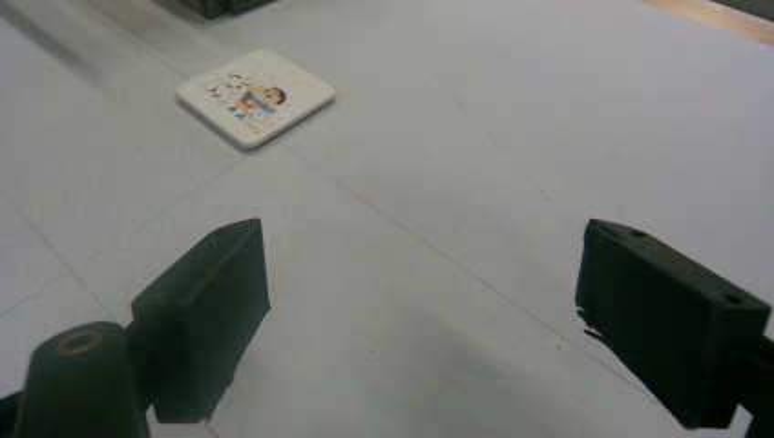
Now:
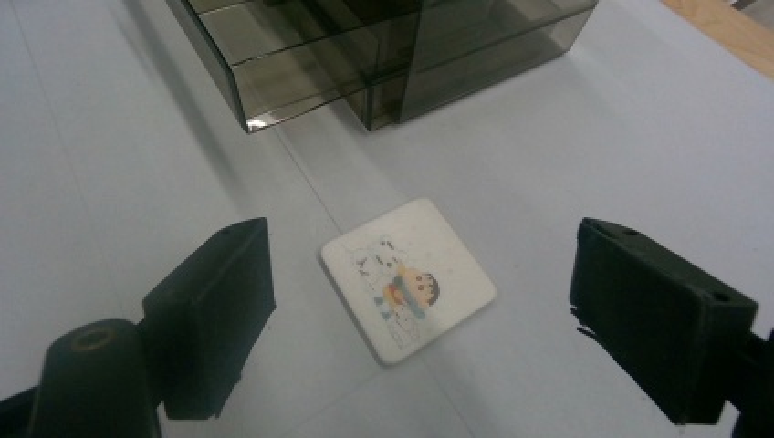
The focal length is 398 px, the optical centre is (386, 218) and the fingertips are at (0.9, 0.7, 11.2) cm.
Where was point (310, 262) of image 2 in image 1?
[167, 104]
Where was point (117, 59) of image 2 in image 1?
out of view
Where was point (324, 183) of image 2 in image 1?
[173, 57]
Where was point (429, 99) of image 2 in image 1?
out of view
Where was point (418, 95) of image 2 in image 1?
out of view
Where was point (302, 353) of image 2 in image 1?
[169, 157]
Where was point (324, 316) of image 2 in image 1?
[185, 131]
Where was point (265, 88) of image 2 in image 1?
out of view
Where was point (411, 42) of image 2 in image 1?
out of view
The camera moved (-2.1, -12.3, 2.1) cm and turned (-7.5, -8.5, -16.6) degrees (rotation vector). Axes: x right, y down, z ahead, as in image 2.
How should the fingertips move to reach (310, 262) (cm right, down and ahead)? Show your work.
Match in image 1: (167, 104)
Lens distortion: small
Corrected for the turn = (167, 104) rotated by (7.5, 8.5, 16.6) degrees = (276, 4)
Parallax in y = 4 - 262 = -258 px
Pixels from centre = 4 - 218 = -214 px
Depth = (focal length · move down - pixels from centre · move ahead) / parallax = (398 · (-12.3) - (-214) · 2.1) / (-258) = (-4895.4 - (-449.4)) / (-258) = -4446 / (-258) = 17.2 cm
Right of the camera = (x - centre x) · depth / focal length = (310 - 386) · 17.2 / 398 = -3.3 cm
Down from the camera = (y - centre y) · depth / focal length = (262 - 218) · 17.2 / 398 = 1.9 cm
Offset = (right, down, depth) - fingertips = (-3.3, 1.9, 17.2) - (0.9, 0.7, 11.2) = (-4.2, 1.2, 6.0) cm
Between the fingers? no
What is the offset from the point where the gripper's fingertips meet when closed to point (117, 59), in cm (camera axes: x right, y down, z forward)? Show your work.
Match in image 1: out of view, so can't triangulate
Depth by eye ≈ 21.8 cm
Right of the camera ≈ -14.9 cm
Down from the camera ≈ -8.8 cm
Offset = (right, down, depth) - fingertips = (-14.9, -8.8, 21.8) - (0.9, 0.7, 11.2) = (-15.8, -9.5, 10.6) cm
Between the fingers? no
